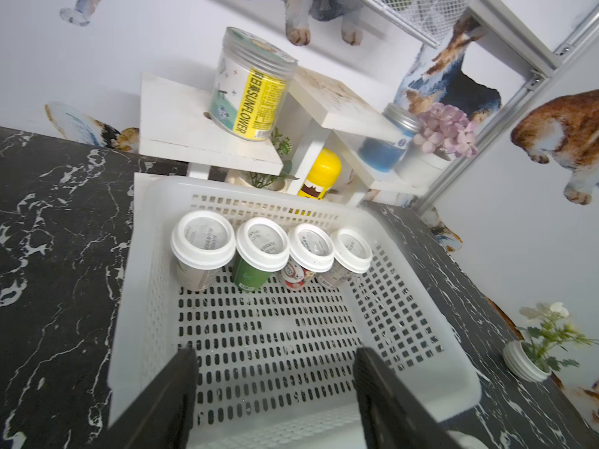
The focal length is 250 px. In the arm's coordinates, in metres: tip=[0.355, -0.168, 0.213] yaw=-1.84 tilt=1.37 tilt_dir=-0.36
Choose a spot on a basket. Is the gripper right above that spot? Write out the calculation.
Basket: pixel (274, 340)
Where the gripper would land: below the image
Gap right in the image ≈ 0.078 m
Gap up in the image ≈ 0.108 m
Image right, in the arm's axes = (cos(yaw), sin(yaw)) = (cos(-1.84), sin(-1.84)) = (-0.266, -0.964)
Image up, in the arm's axes = (-sin(yaw), cos(yaw)) = (0.964, -0.266)
Move = gap right × image right + gap up × image up = 0.078 × (-0.266, -0.964) + 0.108 × (0.964, -0.266) = (0.083, -0.104) m
Target = tip + move = (0.355, -0.168) + (0.083, -0.104) = (0.438, -0.272) m
Distance to move = √(0.083² + (-0.104)²) = 0.133 m
Lined up (within 0.02 m)? 0.133 ≥ 0.02, so no
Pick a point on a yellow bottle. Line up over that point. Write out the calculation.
Yellow bottle: pixel (324, 172)
Where the gripper would land: below the image
Gap right in the image ≈ 0.120 m
Gap up in the image ≈ 0.338 m
Image right, in the arm's axes = (cos(yaw), sin(yaw)) = (cos(-1.84), sin(-1.84)) = (-0.266, -0.964)
Image up, in the arm's axes = (-sin(yaw), cos(yaw)) = (0.964, -0.266)
Move = gap right × image right + gap up × image up = 0.120 × (-0.266, -0.964) + 0.338 × (0.964, -0.266) = (0.294, -0.206) m
Target = tip + move = (0.355, -0.168) + (0.294, -0.206) = (0.649, -0.374) m
Distance to move = √(0.294² + (-0.206)²) = 0.359 m
Lined up before the move (within 0.02 m)? 0.359 ≥ 0.02, so no
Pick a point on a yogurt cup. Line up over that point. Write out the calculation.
Yogurt cup: pixel (202, 234)
Where the gripper would land: below the image
Gap right in the image ≈ -0.041 m
Gap up in the image ≈ 0.170 m
Image right, in the arm's axes = (cos(yaw), sin(yaw)) = (cos(-1.84), sin(-1.84)) = (-0.266, -0.964)
Image up, in the arm's axes = (-sin(yaw), cos(yaw)) = (0.964, -0.266)
Move = gap right × image right + gap up × image up = -0.041 × (-0.266, -0.964) + 0.170 × (0.964, -0.266) = (0.175, -0.006) m
Target = tip + move = (0.355, -0.168) + (0.175, -0.006) = (0.530, -0.174) m
Distance to move = √(0.175² + (-0.006)²) = 0.175 m
Lined up before the move (within 0.02 m)? 0.175 ≥ 0.02, so no
